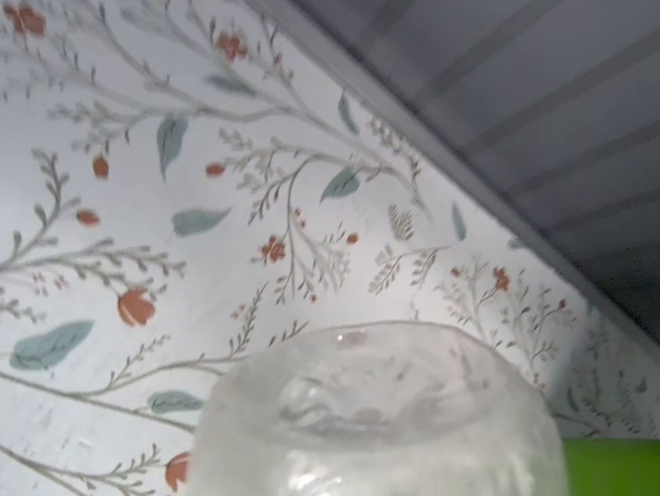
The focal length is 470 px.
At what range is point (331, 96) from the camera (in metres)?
0.31

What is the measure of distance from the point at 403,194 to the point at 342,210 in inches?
2.06

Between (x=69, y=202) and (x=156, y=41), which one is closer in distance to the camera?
(x=69, y=202)

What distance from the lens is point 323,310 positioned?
27.4 centimetres

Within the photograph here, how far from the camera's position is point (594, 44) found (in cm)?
27.0

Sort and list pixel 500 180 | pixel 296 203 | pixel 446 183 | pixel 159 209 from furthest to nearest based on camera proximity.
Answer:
pixel 500 180 > pixel 446 183 > pixel 296 203 > pixel 159 209

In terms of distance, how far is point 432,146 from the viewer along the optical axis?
35.8 centimetres

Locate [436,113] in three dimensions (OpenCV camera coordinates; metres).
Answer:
(0.086, -0.097, 0.368)

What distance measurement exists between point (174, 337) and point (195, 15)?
16.4cm

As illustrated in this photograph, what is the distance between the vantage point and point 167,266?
241 mm

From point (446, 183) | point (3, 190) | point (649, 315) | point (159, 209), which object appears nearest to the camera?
point (3, 190)

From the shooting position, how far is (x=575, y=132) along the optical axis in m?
0.32

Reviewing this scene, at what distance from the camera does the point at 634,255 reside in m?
0.39

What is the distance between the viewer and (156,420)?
0.22m

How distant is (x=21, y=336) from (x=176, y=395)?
0.07 metres

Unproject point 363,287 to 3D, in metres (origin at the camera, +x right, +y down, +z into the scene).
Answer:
(0.023, 0.024, 0.292)

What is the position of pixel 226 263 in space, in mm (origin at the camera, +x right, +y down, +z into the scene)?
(-52, 9, 254)

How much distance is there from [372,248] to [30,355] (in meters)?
0.18

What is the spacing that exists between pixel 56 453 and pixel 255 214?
0.447 feet

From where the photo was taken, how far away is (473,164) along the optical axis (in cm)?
39.2

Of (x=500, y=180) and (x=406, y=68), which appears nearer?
(x=406, y=68)

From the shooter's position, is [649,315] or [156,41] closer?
[156,41]

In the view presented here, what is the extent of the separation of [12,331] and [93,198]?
6.2 centimetres
